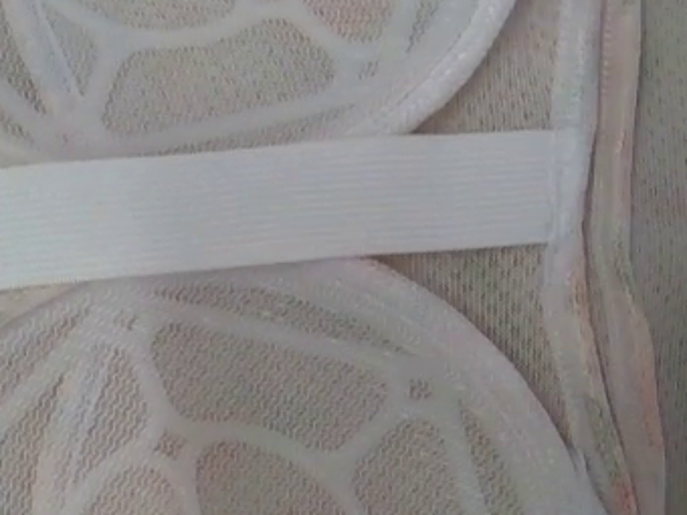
> What's the camera depth reading for the spot at pixel column 273, row 35 in cm?
18.2
> What distance is there between the spot at pixel column 273, row 35 and the spot at pixel column 384, row 148 in cm?
3.6
> What's the range from the camera to the spot at pixel column 91, row 13 in cm?
17.8
> How far is it from the spot at pixel column 453, row 31 over to the spot at pixel column 150, row 202 in cm?
7.7
> Based on this photo, what's the distance between the spot at pixel column 332, row 301 and the spot at pixel column 91, row 13 in cm?
8.5
> Compute the depth of the spot at pixel column 584, row 148 in camera coordinates. Measure in cm.
18.6
